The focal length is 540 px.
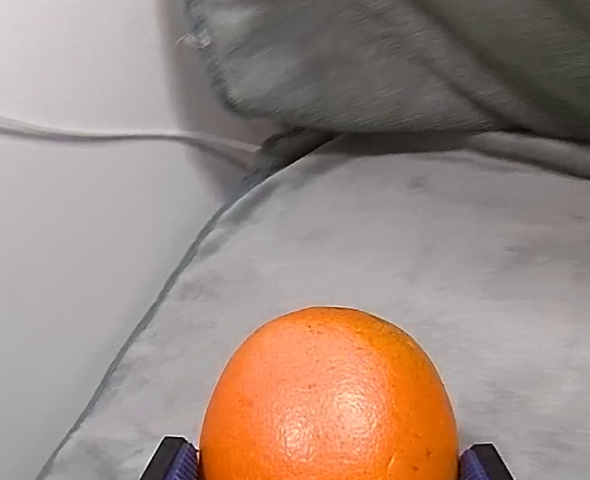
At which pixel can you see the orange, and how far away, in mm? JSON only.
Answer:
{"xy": [327, 459], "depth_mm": 96}

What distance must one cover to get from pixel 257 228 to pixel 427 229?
0.125 m

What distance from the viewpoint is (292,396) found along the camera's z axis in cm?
10.4

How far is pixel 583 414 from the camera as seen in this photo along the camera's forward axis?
17.6 centimetres

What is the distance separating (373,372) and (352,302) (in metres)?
0.170

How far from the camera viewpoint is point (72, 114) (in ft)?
1.060

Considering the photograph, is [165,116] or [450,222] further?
[165,116]

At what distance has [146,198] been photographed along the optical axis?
0.370 m

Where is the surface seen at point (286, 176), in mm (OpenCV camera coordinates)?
(-6, -45, 376)

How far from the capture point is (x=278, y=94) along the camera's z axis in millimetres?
323

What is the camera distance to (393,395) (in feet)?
0.341

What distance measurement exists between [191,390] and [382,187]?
0.165 metres

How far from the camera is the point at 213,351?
1.015 feet

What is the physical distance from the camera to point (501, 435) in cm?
18.9

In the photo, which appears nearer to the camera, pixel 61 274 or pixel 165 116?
pixel 61 274

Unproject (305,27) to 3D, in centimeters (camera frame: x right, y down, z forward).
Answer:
(0.5, -12.7, 30.3)

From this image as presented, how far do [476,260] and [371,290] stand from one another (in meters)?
0.057

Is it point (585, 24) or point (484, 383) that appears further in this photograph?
point (484, 383)
